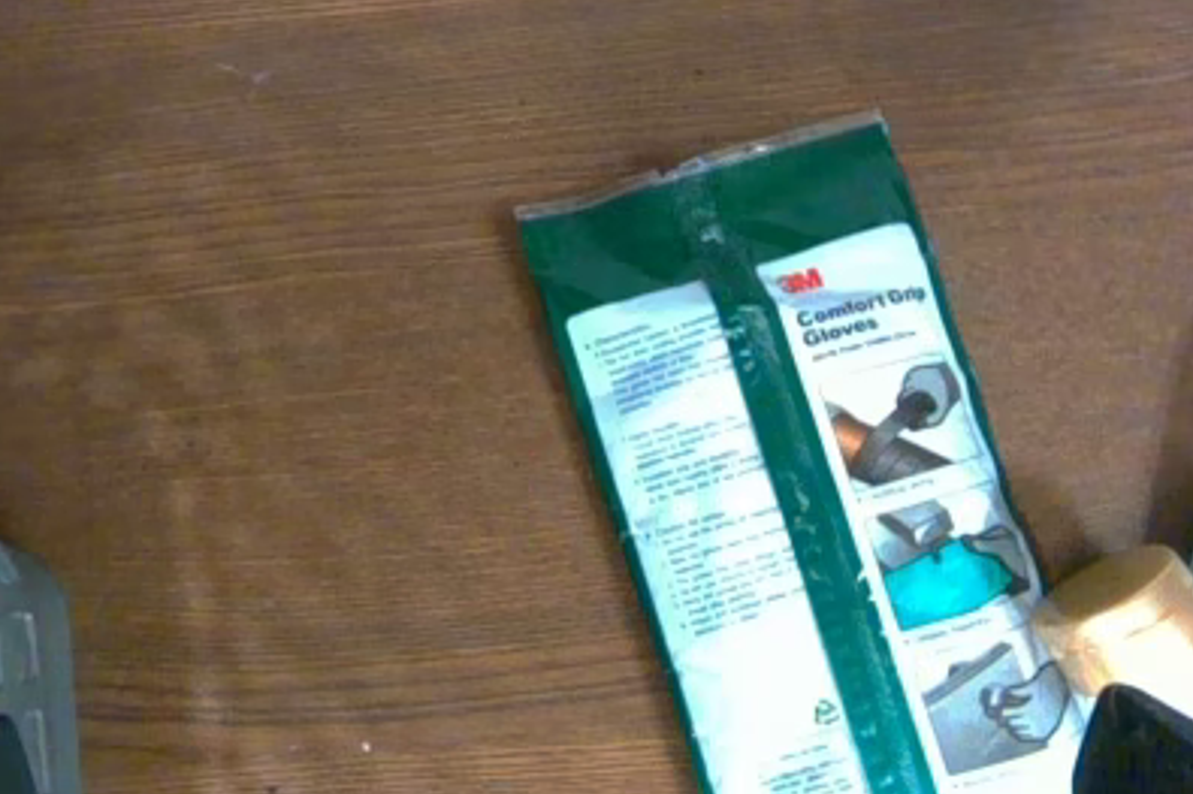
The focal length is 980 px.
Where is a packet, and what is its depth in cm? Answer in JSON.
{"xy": [774, 390], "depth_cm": 33.9}
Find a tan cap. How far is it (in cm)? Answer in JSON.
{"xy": [1128, 617], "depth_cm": 29.4}
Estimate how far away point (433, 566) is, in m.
0.35
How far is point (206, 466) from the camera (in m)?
0.36
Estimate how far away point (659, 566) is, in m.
0.34
